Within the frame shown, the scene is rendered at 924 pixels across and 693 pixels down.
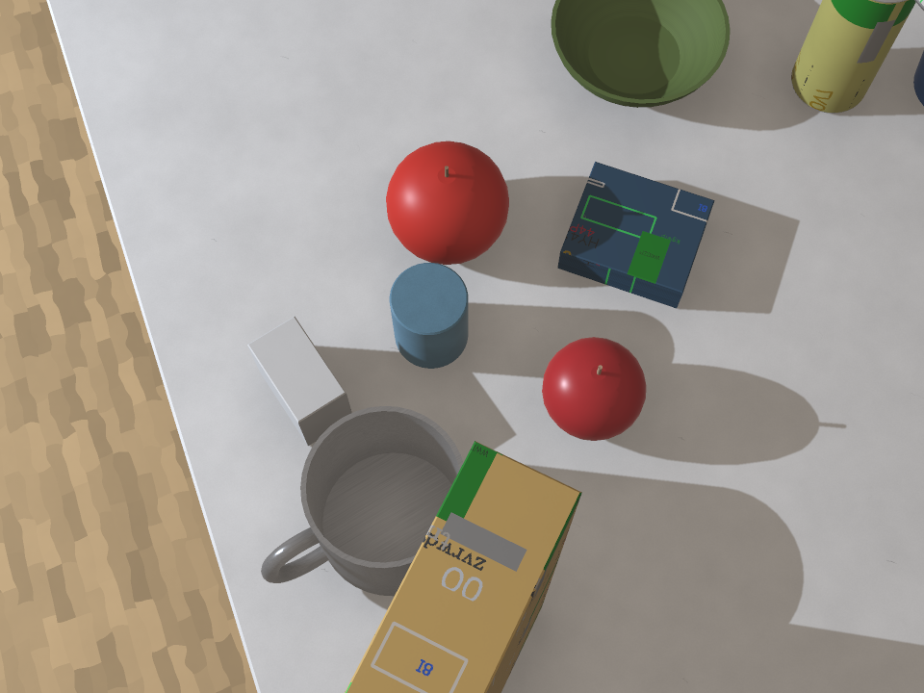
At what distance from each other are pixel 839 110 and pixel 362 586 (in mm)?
460

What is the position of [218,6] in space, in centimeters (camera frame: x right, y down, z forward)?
(-17.7, -24.7, 90.4)

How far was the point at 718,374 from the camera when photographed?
80.2 cm

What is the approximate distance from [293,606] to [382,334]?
0.18 metres

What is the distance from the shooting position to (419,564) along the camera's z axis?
0.48 m

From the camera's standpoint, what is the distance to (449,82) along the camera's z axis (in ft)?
2.89

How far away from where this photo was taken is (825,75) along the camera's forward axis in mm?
830

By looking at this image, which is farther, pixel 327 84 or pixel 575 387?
pixel 327 84

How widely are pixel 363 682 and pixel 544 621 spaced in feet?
0.99

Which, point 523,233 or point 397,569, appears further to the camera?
point 523,233

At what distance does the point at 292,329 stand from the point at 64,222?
3.189 ft

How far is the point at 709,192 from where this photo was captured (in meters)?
0.85

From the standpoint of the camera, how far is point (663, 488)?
775mm

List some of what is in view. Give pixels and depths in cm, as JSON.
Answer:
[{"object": "cylinder", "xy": [429, 315], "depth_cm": 75.1}, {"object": "mug", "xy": [370, 498], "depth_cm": 76.9}]

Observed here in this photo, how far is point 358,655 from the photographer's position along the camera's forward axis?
0.74m

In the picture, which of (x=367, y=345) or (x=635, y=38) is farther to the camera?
(x=635, y=38)

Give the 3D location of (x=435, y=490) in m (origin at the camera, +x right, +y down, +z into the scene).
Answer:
(-0.016, 0.089, 0.771)

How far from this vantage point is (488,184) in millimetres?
777
